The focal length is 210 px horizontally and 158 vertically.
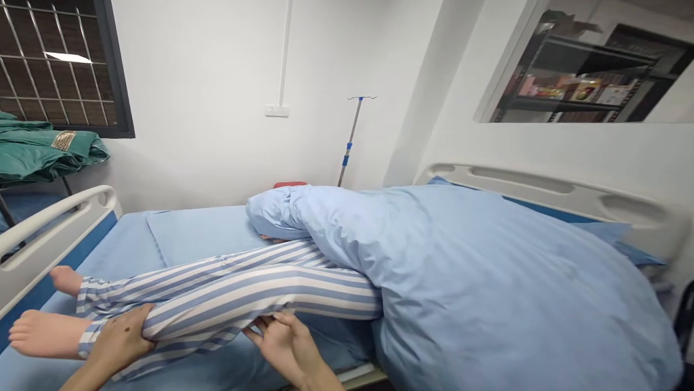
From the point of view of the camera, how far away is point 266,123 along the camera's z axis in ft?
4.62

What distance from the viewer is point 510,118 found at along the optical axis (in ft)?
7.61

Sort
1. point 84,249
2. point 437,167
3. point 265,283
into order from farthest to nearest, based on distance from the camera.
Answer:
point 437,167, point 84,249, point 265,283

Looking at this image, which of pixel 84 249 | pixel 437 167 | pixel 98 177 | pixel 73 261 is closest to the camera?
pixel 73 261

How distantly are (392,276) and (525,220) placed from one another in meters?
0.43

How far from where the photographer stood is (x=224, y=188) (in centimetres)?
148.9

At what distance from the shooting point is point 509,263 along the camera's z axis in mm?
573

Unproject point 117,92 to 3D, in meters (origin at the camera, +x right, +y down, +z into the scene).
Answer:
(-1.299, -0.806, 0.770)

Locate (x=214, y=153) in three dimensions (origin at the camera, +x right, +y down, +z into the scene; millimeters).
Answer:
(-954, -408, 1334)

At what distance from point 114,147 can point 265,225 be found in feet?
4.14

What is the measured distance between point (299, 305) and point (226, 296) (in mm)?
128

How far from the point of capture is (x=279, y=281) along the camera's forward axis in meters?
0.38

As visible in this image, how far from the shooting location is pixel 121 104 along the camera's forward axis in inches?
31.99

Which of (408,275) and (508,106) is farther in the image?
(508,106)

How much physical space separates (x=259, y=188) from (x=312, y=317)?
1.29 metres

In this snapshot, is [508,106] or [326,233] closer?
[326,233]

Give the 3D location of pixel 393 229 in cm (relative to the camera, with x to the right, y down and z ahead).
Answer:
(9.5, 10.0, 59.3)

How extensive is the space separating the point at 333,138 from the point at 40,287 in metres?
1.76

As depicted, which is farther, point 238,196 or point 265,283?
point 238,196

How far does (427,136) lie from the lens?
1740 mm

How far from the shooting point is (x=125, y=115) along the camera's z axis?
2.749 feet

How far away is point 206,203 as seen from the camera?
148.5 cm

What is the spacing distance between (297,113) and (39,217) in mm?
1533
